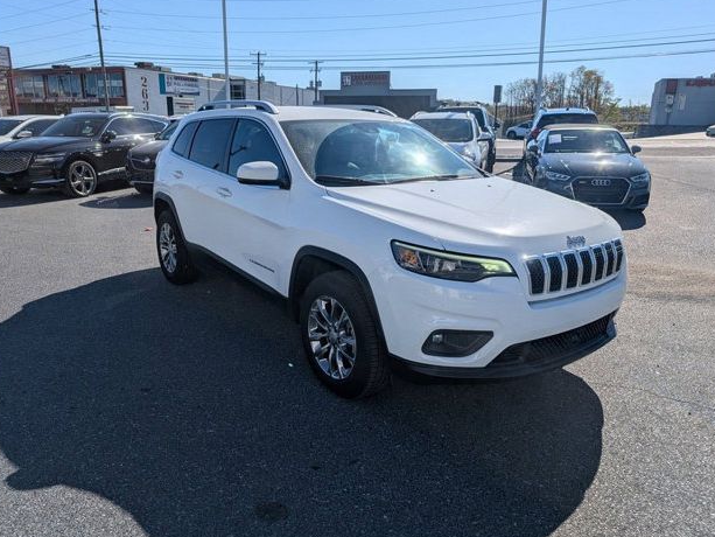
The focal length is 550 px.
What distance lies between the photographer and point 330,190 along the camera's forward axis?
3.59 m

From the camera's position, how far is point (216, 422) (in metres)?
3.22

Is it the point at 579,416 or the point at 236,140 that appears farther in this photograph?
the point at 236,140

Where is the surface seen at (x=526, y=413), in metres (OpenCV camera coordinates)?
(1.02, 0.87, 3.33)

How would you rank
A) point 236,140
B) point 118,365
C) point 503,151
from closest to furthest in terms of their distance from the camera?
point 118,365 < point 236,140 < point 503,151

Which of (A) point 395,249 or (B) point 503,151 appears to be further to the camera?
(B) point 503,151

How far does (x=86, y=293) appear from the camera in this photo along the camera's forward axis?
5549mm

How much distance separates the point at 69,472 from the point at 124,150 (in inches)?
439

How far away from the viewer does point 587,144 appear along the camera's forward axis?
10.6 m

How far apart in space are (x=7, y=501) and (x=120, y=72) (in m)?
62.4

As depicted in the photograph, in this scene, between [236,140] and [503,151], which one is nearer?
[236,140]

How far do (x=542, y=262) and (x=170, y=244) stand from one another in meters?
4.14

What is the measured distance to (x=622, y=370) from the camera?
3.83m

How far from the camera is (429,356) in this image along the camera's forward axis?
2880 mm

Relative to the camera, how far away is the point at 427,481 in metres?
2.74

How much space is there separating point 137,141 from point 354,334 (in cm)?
1142

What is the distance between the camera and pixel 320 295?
346 centimetres

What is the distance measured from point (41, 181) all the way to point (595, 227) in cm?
1074

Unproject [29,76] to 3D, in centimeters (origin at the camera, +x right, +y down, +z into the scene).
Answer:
(-3723, -2180, 6248)

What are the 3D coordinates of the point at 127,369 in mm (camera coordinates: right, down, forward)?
(-1600, 702, 3849)

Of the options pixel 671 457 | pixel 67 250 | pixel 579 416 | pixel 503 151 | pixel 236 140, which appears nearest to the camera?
pixel 671 457

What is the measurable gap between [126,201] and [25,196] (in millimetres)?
2113

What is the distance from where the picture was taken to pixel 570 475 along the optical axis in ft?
9.00
